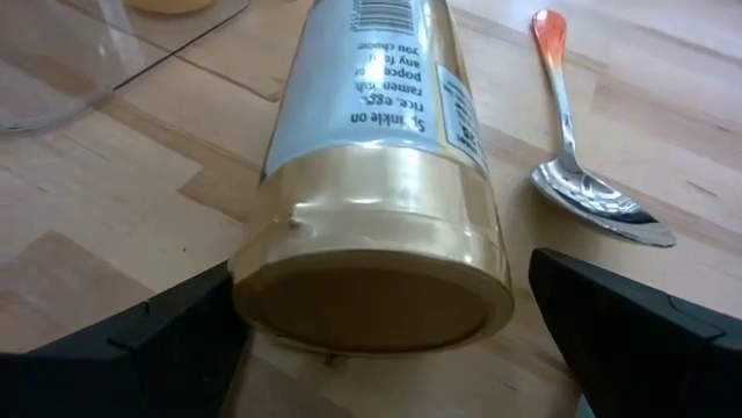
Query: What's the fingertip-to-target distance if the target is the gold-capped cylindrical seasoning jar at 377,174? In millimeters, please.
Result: My estimate: 45 mm.
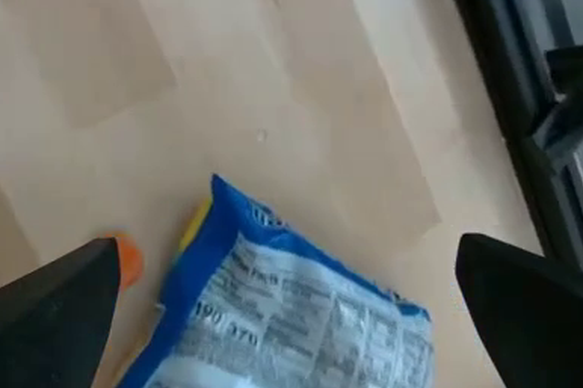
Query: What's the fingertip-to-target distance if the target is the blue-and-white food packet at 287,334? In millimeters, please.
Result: My estimate: 81 mm.
